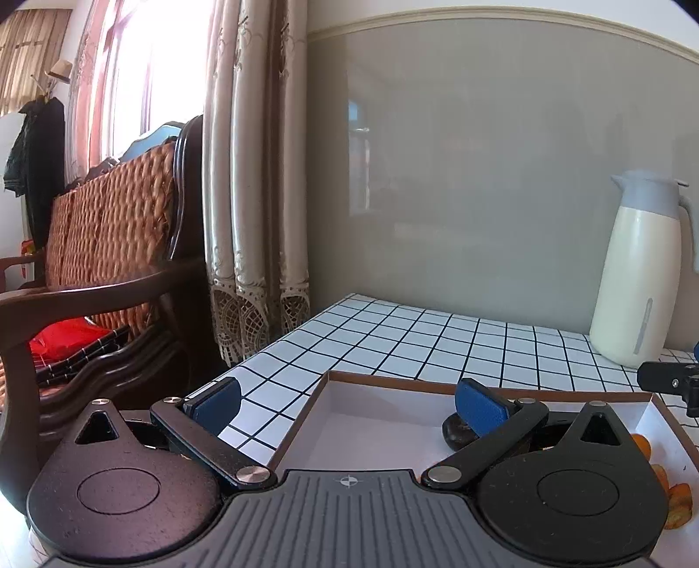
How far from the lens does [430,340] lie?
1.460 ft

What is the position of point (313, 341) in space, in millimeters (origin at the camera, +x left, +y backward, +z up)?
(49, -437, -53)

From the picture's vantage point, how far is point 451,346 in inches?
16.81

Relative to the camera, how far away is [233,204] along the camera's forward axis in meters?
0.525

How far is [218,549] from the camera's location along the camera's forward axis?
0.038 metres

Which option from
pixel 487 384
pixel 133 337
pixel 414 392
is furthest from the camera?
pixel 133 337

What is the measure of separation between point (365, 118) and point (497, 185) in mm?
267

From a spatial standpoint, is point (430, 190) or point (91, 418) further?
point (430, 190)

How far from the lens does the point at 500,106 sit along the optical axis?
423 mm

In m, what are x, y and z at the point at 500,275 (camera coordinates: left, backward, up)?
(-0.253, -0.505, 0.044)

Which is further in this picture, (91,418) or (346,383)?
(346,383)

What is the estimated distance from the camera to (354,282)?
63.6cm

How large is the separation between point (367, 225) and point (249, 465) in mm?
562

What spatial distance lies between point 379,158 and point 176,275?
1.470 ft

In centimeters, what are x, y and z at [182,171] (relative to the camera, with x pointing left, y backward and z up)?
(35.4, -59.0, 27.7)

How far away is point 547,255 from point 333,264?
400mm

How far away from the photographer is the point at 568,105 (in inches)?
14.43

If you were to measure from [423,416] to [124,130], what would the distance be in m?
1.688

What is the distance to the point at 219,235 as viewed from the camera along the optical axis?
0.554 meters

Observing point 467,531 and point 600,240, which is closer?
point 467,531

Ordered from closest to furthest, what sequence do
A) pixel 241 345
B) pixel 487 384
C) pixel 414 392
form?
pixel 414 392 → pixel 487 384 → pixel 241 345

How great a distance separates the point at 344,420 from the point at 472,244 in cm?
37.6

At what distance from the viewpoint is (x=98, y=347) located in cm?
56.5
